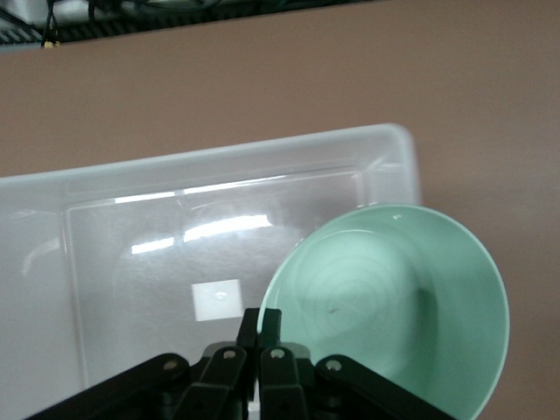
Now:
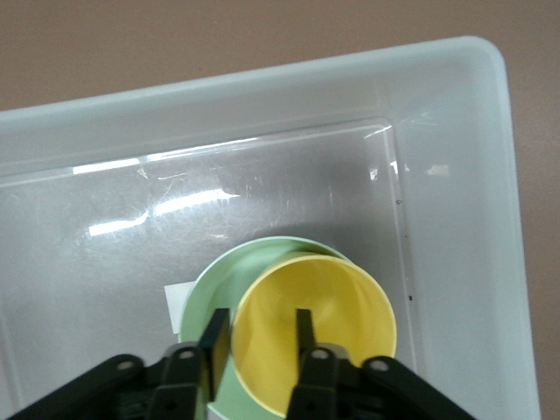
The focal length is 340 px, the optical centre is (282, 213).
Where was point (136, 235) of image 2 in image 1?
[175, 246]
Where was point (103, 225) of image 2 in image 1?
[152, 237]
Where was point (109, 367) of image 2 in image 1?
on the gripper
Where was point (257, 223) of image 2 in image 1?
[263, 240]
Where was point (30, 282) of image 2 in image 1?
[98, 276]
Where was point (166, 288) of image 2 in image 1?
[194, 286]
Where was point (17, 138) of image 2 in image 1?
[110, 178]
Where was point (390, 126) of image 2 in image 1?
[364, 172]
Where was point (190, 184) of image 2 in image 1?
[215, 210]
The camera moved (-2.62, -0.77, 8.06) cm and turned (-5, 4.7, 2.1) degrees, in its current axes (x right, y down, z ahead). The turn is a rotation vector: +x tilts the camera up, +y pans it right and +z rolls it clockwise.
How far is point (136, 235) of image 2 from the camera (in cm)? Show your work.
In image 1: (175, 246)
Lens distortion: small
With the camera's turn undone = (175, 246) rotated by (5, -4.7, -2.1) degrees = (145, 221)
Disparity in y = 221 - 235 = -14 px
Pixels from centre = 221 - 213 = 8 px
Depth = (focal length * move down - pixels from centre * move ahead) / disparity = (340 * (-0.77) - 8 * 8.06) / (-14) = (-261.8 - 64.48) / (-14) = -326.28 / (-14) = 23.3 cm
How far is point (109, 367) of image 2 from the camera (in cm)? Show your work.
In image 1: it moves with the camera, so can't triangulate
Depth by eye: about 10.7 cm
